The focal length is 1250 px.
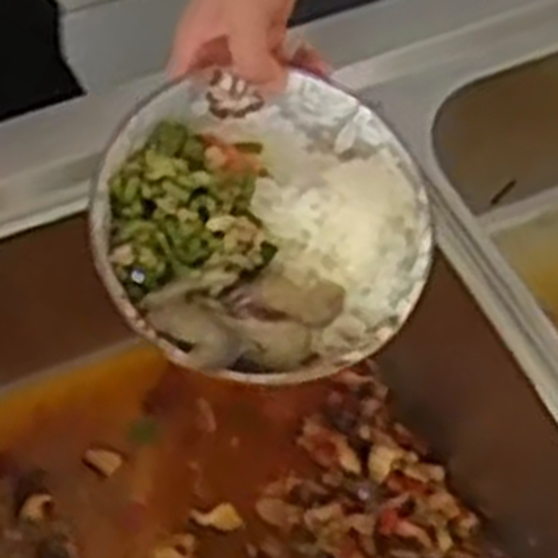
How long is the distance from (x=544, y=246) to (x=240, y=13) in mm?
325

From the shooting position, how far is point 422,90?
30.79 inches

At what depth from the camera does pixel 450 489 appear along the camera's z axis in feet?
2.448

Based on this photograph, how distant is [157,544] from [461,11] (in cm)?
37.7

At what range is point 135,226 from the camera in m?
0.616

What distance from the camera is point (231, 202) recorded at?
0.612 m

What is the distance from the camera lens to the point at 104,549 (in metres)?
0.718

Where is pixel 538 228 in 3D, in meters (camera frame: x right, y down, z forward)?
(0.174, -0.034, 0.865)

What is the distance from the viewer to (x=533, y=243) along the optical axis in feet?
2.818

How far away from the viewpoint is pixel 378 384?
78.0cm

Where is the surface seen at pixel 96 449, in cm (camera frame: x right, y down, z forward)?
(-11.1, 10.3, 75.5)

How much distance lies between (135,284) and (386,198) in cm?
13.1

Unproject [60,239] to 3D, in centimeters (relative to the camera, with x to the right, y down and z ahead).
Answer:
(-13.3, -2.4, 75.7)

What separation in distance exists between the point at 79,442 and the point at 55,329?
2.86 inches

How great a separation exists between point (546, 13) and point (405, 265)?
0.260 metres

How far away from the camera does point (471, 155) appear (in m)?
0.949

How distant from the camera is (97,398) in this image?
780mm

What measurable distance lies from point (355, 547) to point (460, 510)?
0.214 feet
